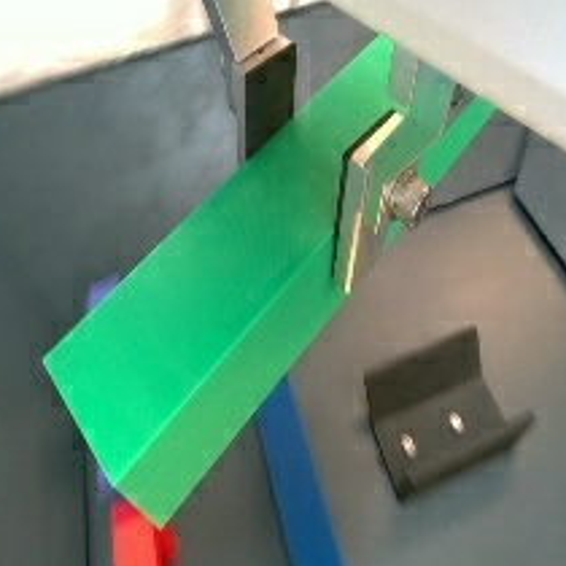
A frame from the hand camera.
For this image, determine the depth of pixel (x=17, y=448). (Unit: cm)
36.0
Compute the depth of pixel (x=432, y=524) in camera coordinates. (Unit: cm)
36.4
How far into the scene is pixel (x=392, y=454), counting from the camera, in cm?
38.8
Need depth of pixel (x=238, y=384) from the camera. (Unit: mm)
131
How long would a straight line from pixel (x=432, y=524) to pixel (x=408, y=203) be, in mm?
317
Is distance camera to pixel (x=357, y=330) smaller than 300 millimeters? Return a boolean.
false
